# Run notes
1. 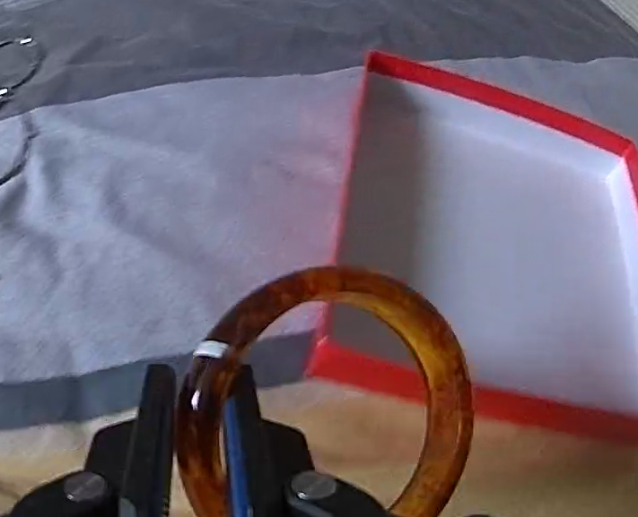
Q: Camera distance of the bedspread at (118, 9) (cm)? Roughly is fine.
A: That's 39 cm.
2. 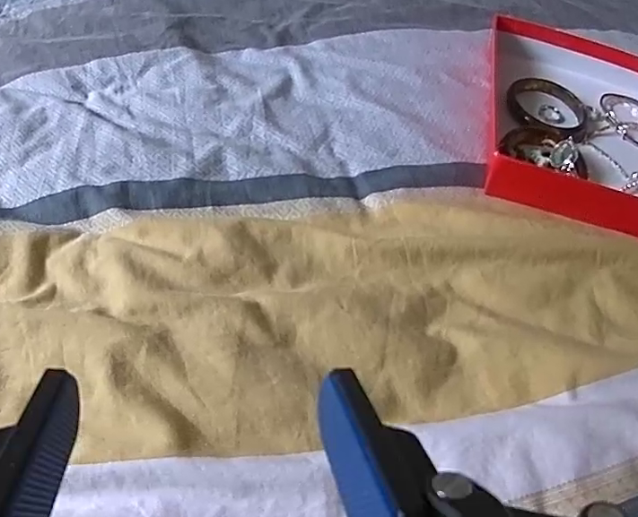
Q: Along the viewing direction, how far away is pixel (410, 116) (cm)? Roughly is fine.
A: Looks like 42 cm.
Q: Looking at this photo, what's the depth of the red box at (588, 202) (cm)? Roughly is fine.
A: About 35 cm from the camera.
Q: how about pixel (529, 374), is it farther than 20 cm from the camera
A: yes
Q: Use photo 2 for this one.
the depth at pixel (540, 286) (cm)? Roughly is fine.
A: It's roughly 32 cm from the lens.
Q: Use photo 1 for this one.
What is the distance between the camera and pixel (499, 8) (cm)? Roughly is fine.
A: About 50 cm.
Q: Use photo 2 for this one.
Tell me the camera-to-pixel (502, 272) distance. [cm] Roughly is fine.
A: About 33 cm from the camera.
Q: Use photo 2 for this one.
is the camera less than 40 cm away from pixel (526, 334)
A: yes
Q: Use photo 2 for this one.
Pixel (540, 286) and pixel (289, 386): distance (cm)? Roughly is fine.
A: Estimated: 17 cm.
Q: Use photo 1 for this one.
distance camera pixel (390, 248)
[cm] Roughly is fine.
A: 30 cm or so.
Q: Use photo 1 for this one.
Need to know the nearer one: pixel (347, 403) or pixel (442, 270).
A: Going with pixel (347, 403).
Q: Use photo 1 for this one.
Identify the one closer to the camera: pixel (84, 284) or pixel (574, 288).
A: Pixel (84, 284).
